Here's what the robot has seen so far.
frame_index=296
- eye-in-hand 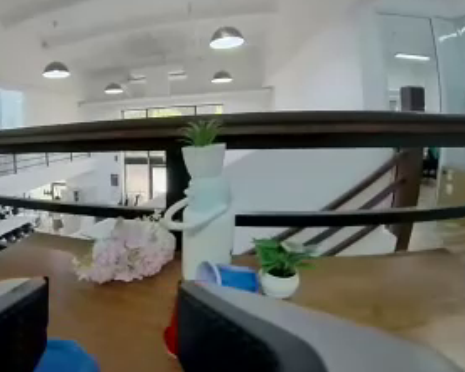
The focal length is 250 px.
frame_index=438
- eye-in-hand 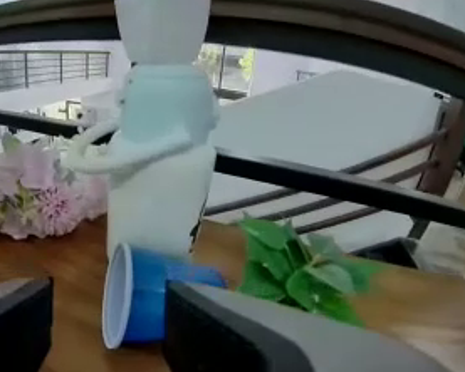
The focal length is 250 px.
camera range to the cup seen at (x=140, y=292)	143 millimeters
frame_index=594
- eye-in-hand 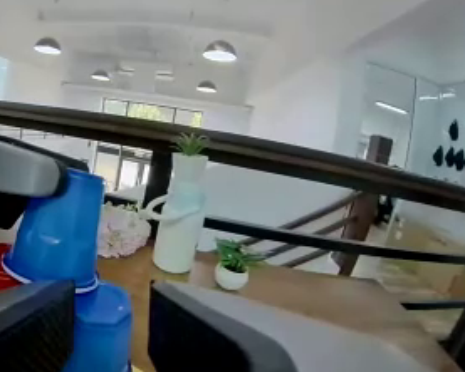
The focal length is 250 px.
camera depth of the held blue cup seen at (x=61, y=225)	127 millimeters
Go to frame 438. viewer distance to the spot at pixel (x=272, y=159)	393 millimeters
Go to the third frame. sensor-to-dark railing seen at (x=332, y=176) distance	719 millimeters
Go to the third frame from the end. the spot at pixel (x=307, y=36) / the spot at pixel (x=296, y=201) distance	2857 millimeters
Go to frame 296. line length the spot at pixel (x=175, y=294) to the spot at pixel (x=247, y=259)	179 millimeters
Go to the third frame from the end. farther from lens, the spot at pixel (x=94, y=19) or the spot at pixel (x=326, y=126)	the spot at pixel (x=94, y=19)
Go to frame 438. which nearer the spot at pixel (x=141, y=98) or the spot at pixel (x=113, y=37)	the spot at pixel (x=141, y=98)
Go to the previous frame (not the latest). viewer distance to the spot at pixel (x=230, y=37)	299 millimeters
